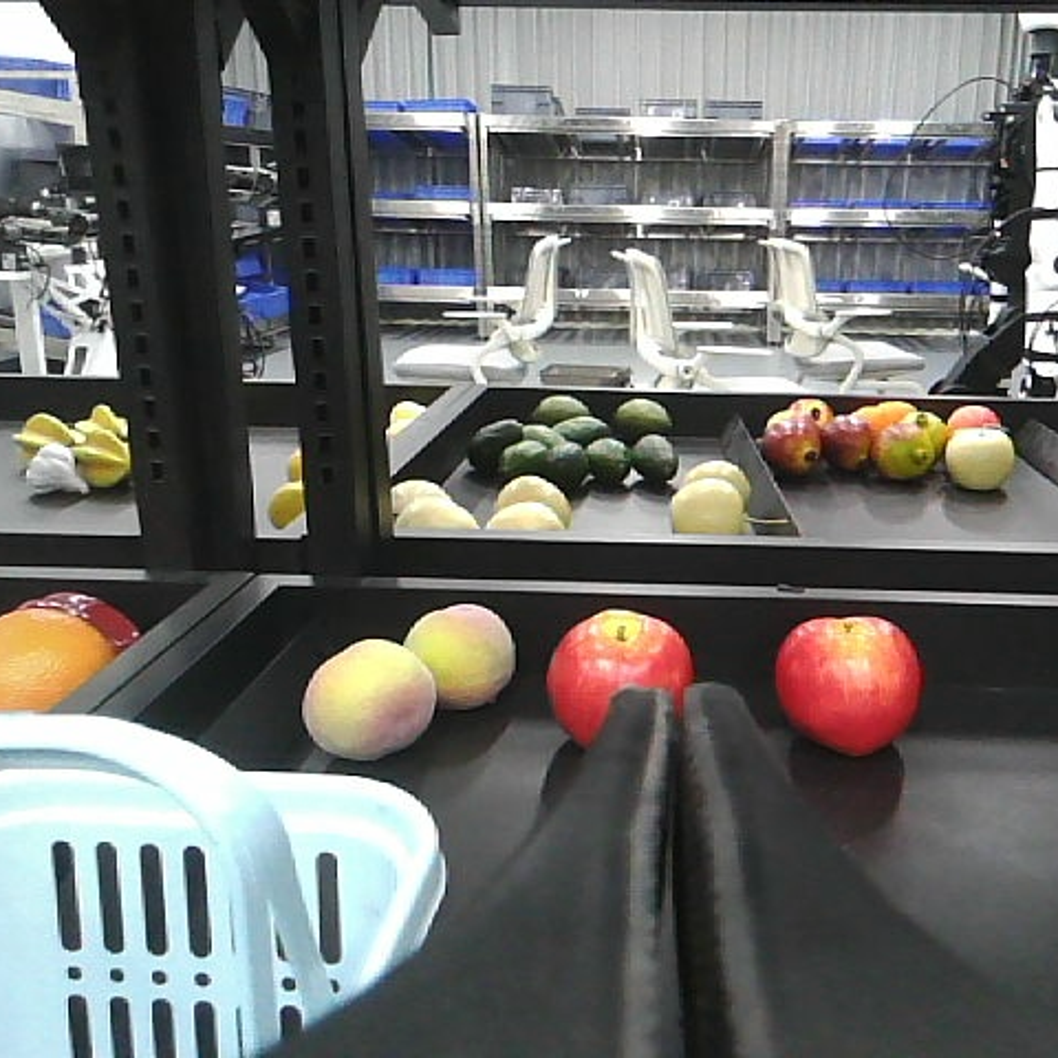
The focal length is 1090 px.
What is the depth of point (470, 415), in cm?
149.2
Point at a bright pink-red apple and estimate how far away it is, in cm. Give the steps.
Pixel: (847, 671)
Opposite edges: (776, 685), (922, 685)
Size in pixels = 922 - 776 = 146 px
Physical size ≈ 9.5 cm
Depth = focal length * physical size / size in pixels = 1090 * 9.5 / 146 = 70.9 cm
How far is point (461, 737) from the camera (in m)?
0.744
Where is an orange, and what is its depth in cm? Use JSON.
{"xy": [34, 655], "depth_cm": 68.9}
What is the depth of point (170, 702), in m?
0.665
